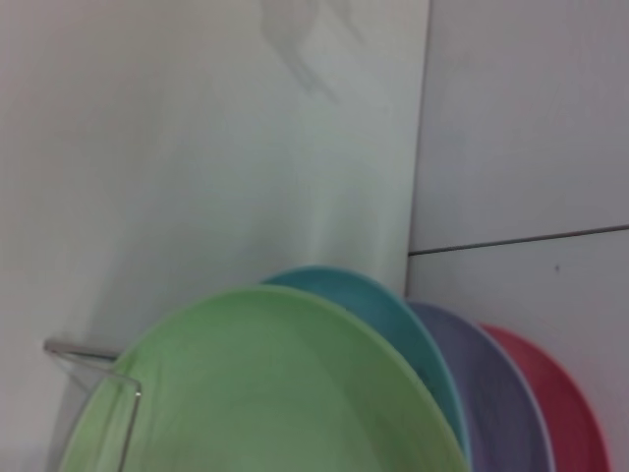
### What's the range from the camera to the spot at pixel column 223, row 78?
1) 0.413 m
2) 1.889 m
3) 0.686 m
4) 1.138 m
1

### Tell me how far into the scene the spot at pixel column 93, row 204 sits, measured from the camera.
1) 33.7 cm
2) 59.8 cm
1

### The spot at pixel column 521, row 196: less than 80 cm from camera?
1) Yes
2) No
1

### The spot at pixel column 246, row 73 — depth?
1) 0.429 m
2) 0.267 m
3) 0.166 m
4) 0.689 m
1

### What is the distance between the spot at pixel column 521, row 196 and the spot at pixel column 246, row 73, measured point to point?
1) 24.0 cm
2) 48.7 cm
1

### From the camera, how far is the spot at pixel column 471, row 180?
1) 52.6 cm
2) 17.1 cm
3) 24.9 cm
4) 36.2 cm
1

